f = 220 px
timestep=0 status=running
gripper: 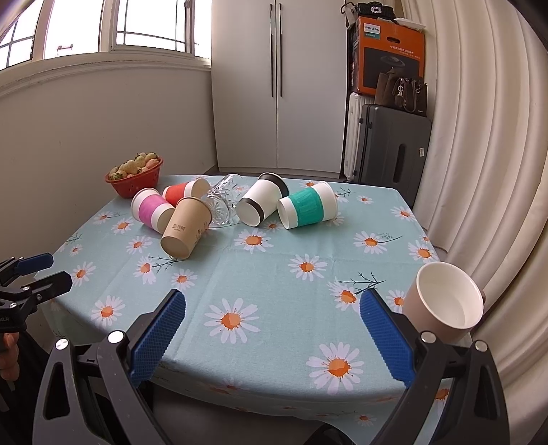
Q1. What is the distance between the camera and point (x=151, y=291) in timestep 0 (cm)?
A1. 27.0

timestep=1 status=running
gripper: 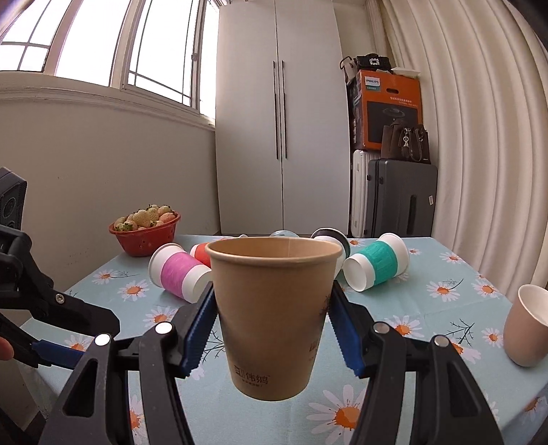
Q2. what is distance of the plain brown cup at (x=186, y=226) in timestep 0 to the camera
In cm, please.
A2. 31.8

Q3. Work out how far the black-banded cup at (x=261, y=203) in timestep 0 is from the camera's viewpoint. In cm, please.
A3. 38.3

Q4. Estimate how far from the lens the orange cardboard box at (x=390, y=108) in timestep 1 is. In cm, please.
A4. 111.4

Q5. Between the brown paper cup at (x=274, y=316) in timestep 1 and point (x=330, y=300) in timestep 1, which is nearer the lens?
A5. brown paper cup at (x=274, y=316) in timestep 1

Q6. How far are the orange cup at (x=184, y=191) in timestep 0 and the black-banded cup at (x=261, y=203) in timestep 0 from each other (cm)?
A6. 15.8

